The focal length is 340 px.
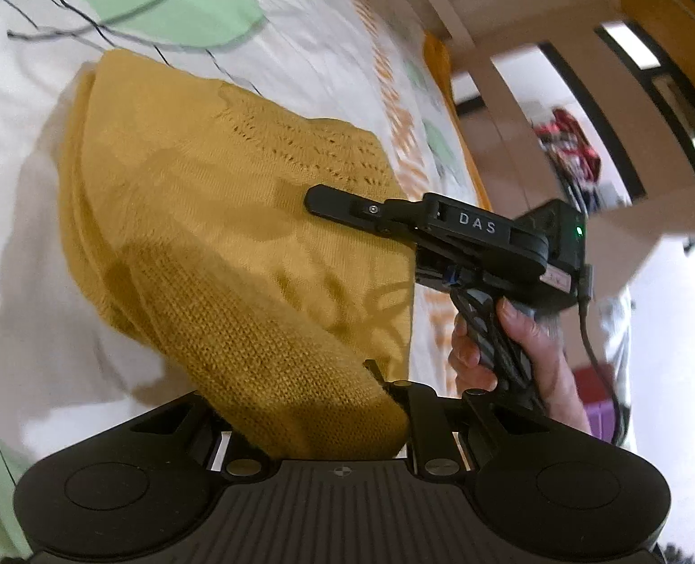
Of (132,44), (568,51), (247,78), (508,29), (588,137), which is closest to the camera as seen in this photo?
(132,44)

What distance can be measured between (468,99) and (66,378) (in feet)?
4.27

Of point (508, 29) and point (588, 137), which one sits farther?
point (588, 137)

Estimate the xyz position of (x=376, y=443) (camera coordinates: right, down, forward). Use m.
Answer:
(0.007, 0.040, 0.076)

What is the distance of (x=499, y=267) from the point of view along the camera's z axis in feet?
0.58

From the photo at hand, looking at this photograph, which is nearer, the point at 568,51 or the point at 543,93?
the point at 568,51

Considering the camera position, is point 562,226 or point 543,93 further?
point 543,93

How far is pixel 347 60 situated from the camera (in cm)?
40.3

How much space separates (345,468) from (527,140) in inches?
44.41

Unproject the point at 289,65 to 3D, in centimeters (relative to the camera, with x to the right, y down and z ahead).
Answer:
(-5.8, -22.4, 29.1)

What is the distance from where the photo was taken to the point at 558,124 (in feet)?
4.20

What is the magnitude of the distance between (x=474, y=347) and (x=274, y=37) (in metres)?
0.34

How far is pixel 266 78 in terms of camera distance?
260mm

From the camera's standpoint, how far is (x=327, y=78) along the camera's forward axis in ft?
1.13

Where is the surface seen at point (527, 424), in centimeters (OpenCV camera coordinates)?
(4.8, 3.8, 7.4)

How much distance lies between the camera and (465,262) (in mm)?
187

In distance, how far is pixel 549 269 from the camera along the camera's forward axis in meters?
0.18

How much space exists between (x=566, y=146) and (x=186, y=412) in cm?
173.0

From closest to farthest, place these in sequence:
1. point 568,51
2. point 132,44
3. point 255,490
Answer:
point 255,490
point 132,44
point 568,51

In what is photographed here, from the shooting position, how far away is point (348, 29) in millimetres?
458

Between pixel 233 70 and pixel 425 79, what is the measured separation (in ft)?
2.54

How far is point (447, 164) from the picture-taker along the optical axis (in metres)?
0.68

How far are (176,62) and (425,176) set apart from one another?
0.43 metres
